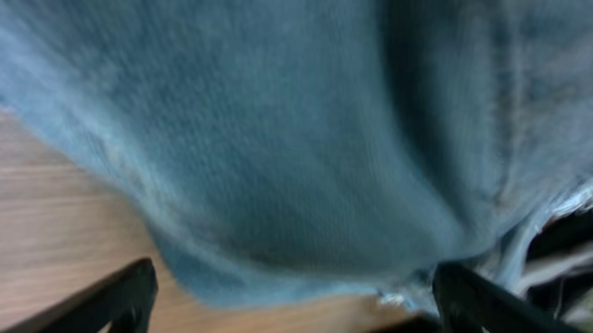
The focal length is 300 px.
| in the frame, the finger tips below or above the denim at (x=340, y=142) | Below |
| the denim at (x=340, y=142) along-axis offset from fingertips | 2.5 centimetres |
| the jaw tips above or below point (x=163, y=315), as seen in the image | Above |
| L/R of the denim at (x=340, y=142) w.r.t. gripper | Right |
